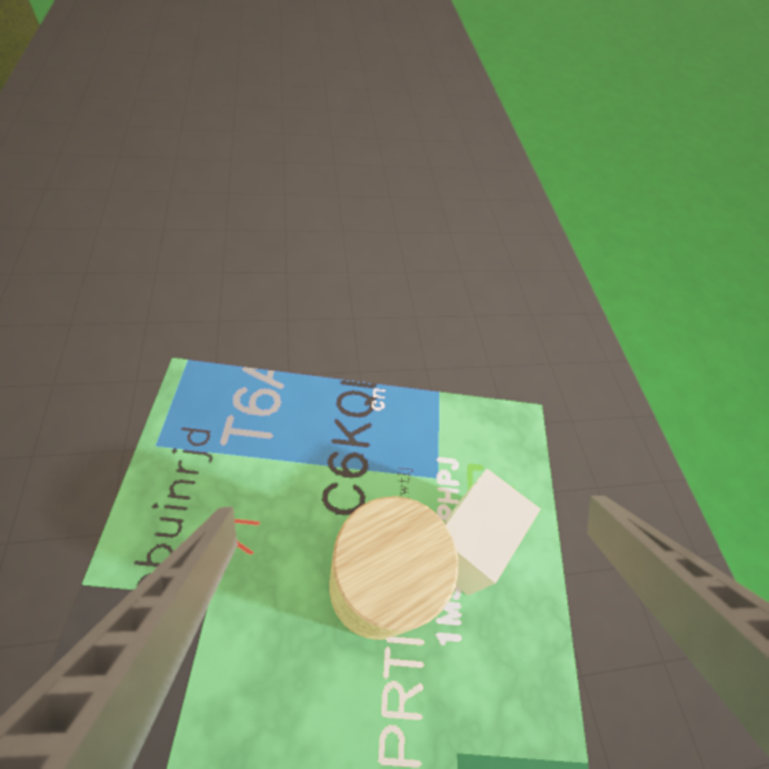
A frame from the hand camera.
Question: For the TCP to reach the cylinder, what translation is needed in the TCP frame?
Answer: Move 0.3 cm left, 5.0 cm down and 5.1 cm forward.

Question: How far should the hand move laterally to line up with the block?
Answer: Should be 4.5 cm right.

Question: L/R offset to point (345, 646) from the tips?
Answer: 2.4 cm left or so.

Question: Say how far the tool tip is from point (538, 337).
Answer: It measures 26.4 cm.

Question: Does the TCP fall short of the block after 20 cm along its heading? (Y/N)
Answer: N

